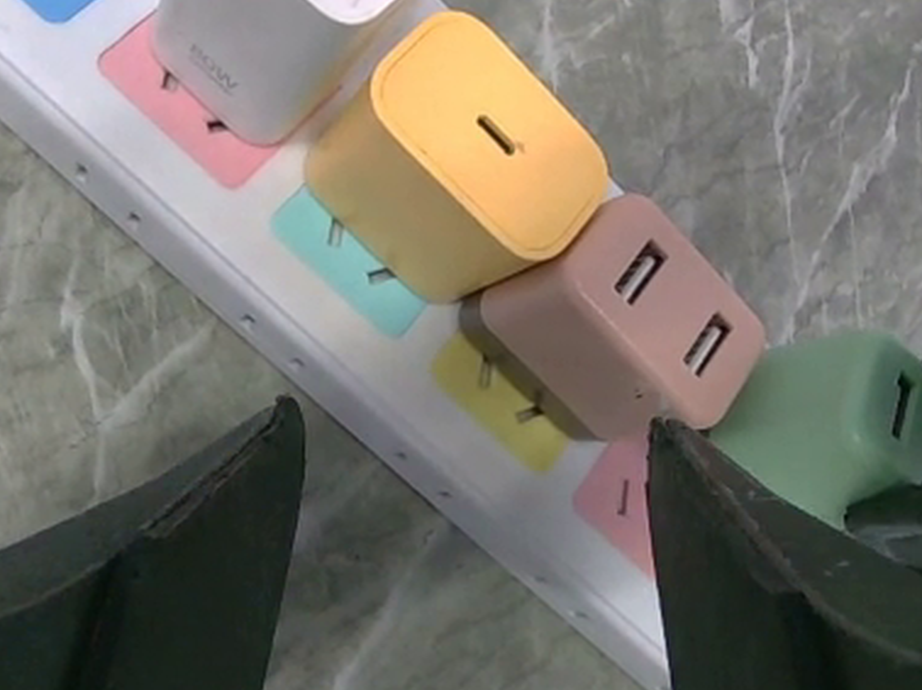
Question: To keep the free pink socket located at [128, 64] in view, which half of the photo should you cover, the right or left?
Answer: right

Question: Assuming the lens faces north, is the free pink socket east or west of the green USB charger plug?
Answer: west

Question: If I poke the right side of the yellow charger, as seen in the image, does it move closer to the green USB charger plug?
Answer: no

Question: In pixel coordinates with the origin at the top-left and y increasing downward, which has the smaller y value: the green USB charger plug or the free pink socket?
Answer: the free pink socket

